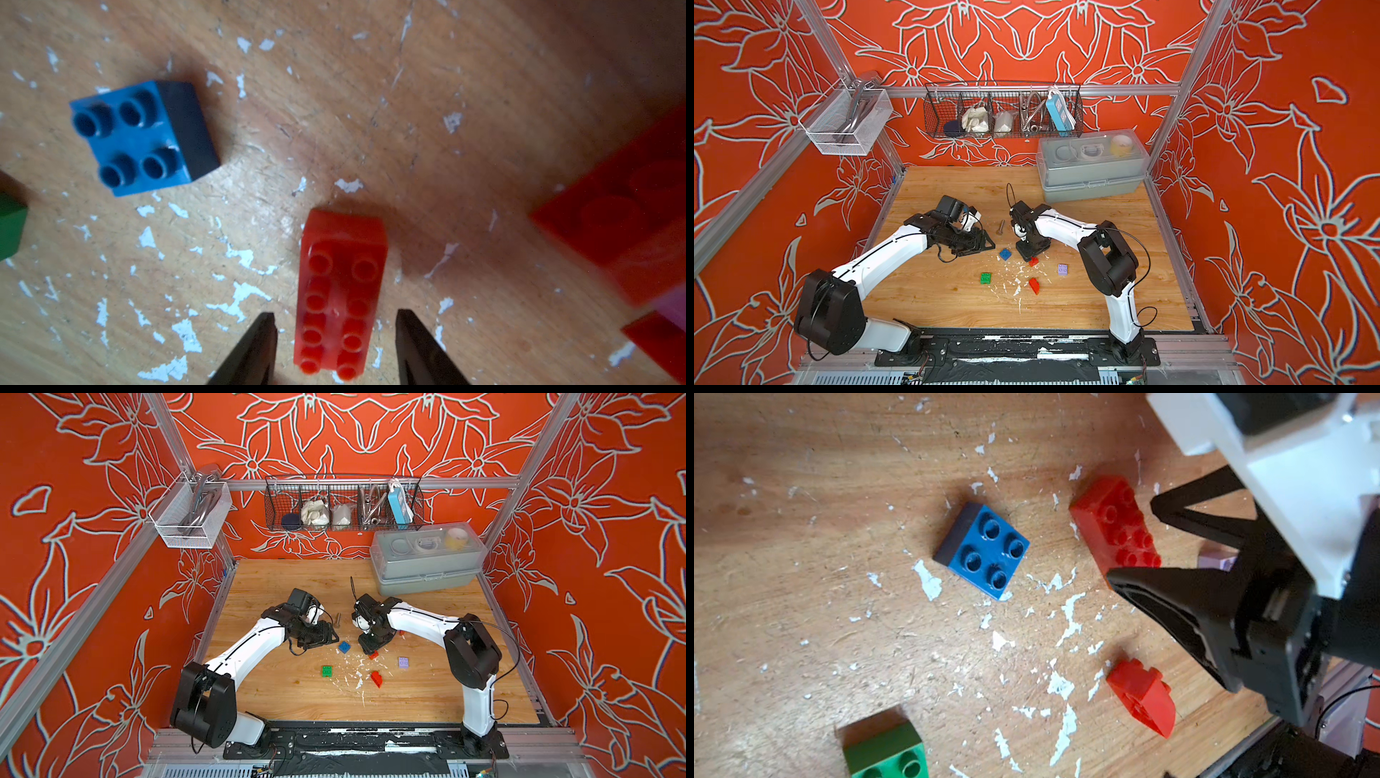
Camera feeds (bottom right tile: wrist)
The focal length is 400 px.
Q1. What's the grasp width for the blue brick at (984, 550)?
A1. About 3.5 centimetres.

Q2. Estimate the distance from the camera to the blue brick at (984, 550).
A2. Estimated at 18.3 centimetres.

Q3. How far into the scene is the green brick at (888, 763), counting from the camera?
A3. The camera is 17.5 centimetres from the green brick at (888, 763).

